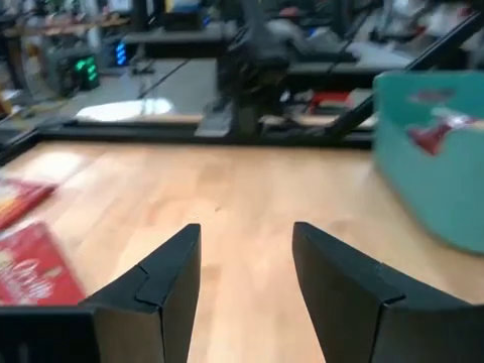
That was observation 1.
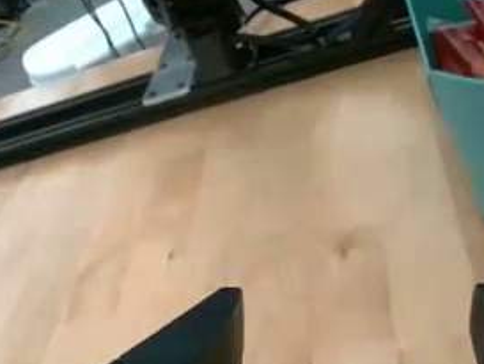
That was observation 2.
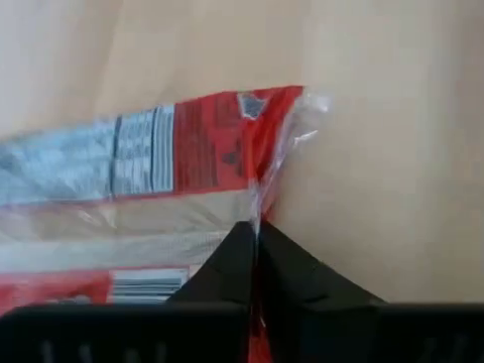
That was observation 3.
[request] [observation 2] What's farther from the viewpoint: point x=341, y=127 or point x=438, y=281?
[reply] Point x=341, y=127
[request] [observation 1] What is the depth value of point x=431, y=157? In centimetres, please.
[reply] About 31.3 cm
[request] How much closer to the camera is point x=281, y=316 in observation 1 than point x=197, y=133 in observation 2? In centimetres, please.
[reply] 28.5 cm
